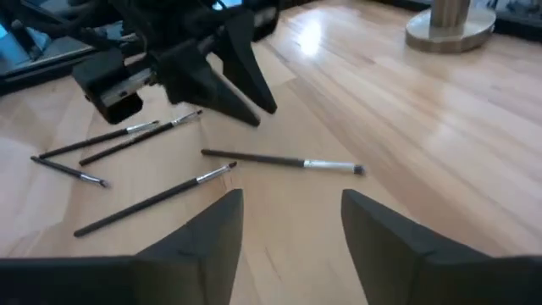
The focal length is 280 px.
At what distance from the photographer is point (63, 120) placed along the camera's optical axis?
380mm

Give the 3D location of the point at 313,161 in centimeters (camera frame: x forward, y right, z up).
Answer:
(23.5, 3.9, -0.6)

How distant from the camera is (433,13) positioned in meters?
0.338

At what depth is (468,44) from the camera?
1.055 ft

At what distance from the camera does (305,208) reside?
20.2 centimetres

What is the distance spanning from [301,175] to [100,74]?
16.0 cm

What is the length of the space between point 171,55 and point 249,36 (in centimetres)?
6.4

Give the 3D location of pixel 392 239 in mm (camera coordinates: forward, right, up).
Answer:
(71, 32, -22)

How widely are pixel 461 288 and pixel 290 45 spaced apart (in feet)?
1.421

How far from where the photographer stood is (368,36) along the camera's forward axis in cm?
40.9

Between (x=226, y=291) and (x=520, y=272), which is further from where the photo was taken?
(x=226, y=291)

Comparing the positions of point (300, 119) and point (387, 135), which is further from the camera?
point (300, 119)

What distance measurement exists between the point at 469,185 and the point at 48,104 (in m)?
0.557

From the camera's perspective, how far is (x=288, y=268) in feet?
0.561

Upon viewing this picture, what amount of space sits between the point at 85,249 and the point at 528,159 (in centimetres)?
33.8

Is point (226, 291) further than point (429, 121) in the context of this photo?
No

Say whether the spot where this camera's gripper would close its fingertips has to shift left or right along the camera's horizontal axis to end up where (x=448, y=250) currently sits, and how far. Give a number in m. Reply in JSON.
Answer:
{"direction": "right", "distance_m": 0.030}

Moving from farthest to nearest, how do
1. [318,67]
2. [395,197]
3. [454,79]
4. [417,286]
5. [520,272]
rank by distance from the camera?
[318,67] > [454,79] > [395,197] > [417,286] > [520,272]

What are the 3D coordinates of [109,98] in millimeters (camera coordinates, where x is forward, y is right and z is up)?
(193, -112, 39)

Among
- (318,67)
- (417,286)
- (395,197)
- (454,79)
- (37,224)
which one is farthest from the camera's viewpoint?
(318,67)

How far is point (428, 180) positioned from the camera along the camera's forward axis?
0.200 m

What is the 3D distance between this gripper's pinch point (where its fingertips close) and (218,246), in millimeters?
48

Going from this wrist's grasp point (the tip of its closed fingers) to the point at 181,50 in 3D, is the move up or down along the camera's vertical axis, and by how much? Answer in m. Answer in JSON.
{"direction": "up", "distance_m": 0.093}

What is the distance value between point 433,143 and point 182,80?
0.688ft

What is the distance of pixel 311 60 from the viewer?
15.00 inches

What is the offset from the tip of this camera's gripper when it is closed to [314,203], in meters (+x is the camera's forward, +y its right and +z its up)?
(0.094, 0.024, -0.018)

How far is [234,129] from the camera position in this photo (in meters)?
0.292
